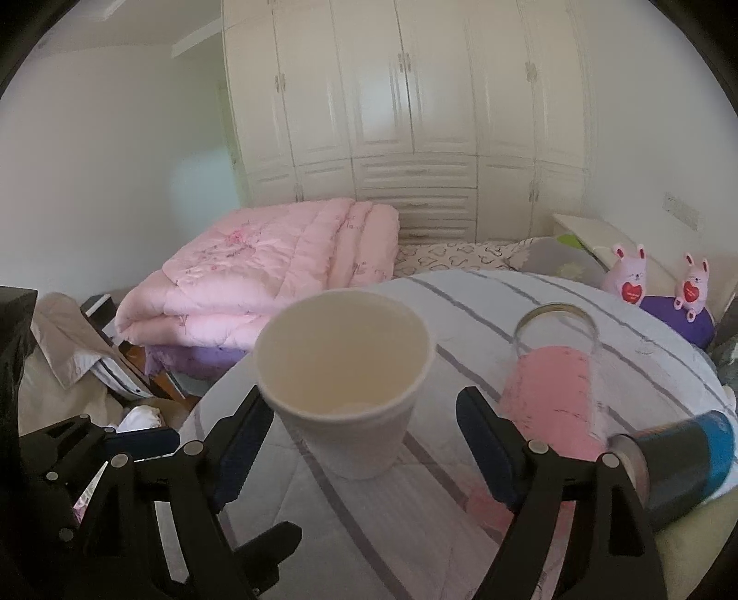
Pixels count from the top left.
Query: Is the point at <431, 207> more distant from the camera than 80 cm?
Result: yes
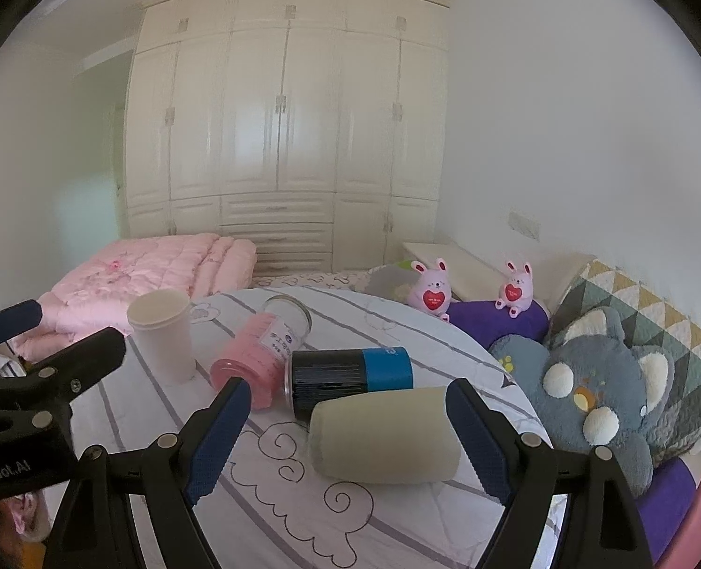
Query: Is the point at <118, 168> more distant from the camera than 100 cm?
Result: yes
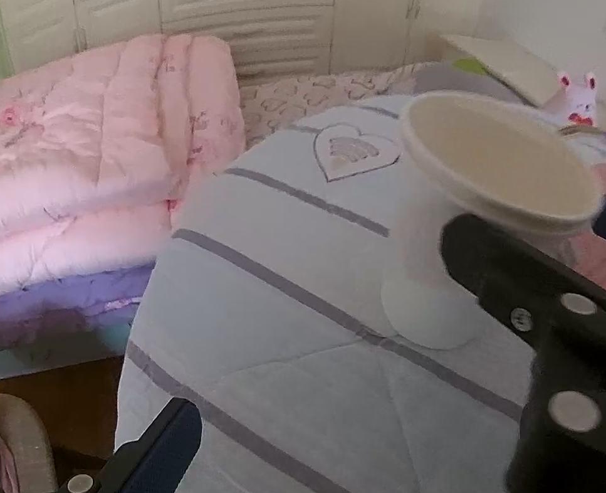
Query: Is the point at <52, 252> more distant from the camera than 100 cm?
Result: no
